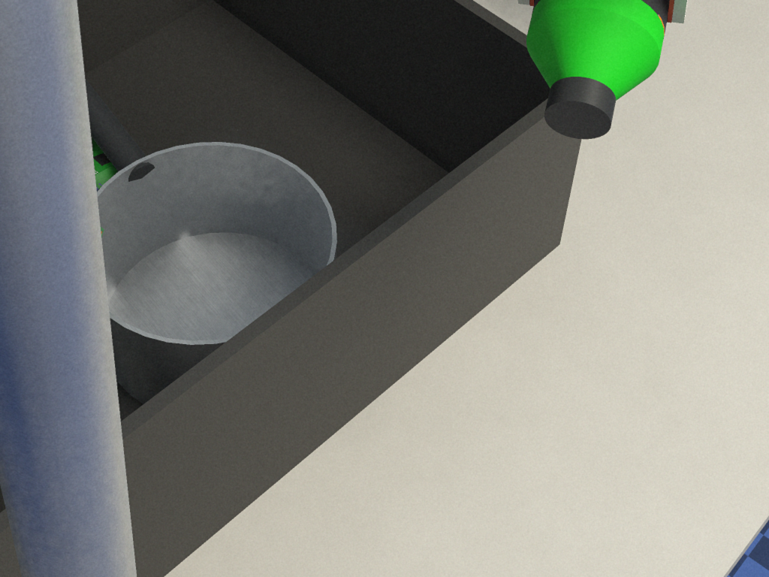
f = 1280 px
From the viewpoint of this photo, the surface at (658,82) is 1.076 m away.
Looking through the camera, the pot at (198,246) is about 0.947 m away.
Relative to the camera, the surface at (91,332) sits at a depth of 0.350 m.
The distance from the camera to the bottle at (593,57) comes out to 0.564 m.
